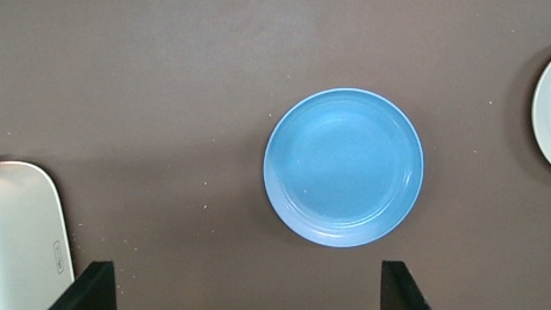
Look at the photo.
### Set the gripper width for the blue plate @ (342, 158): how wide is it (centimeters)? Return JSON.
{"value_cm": 19.6}

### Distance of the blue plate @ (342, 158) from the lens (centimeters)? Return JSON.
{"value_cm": 56.9}

